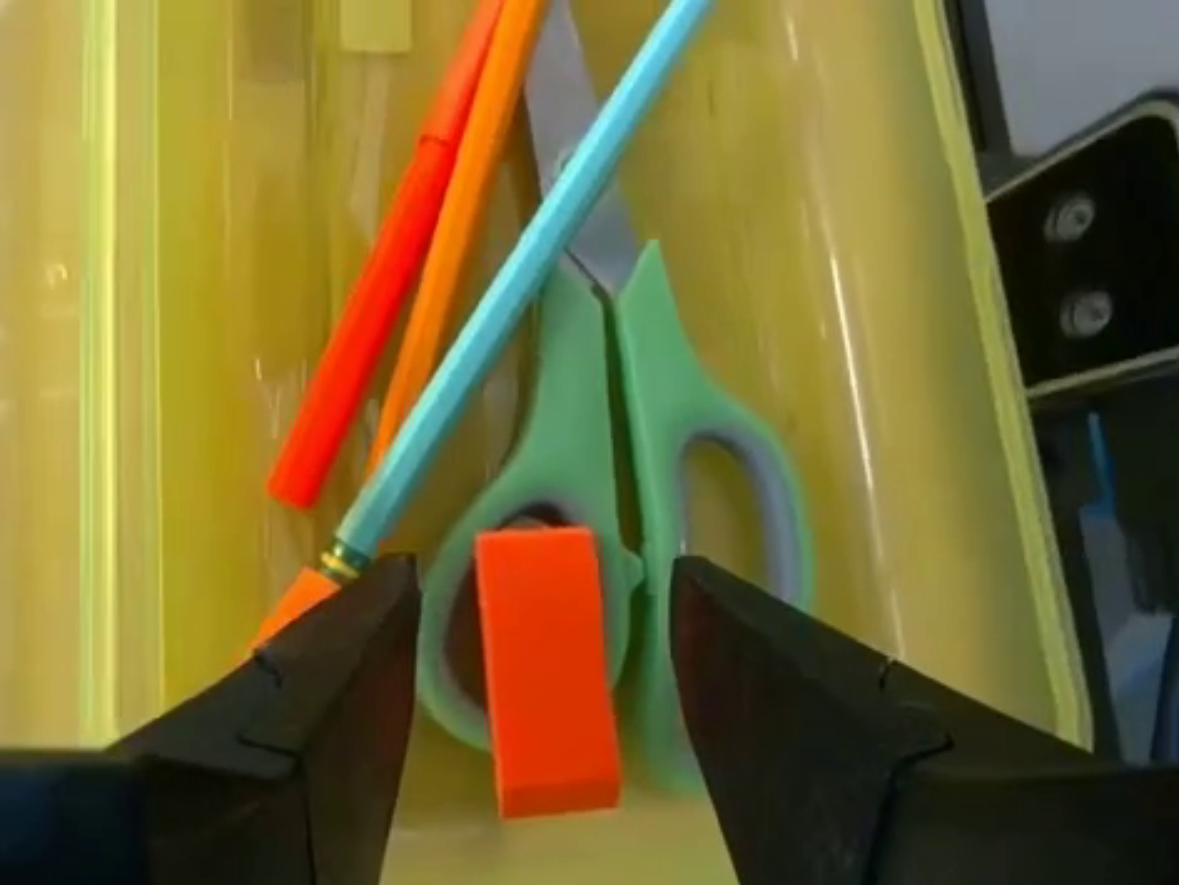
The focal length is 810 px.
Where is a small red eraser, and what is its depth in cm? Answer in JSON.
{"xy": [549, 671], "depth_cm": 10.8}
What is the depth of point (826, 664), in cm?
7.3
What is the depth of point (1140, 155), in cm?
13.1
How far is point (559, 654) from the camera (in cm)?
10.8
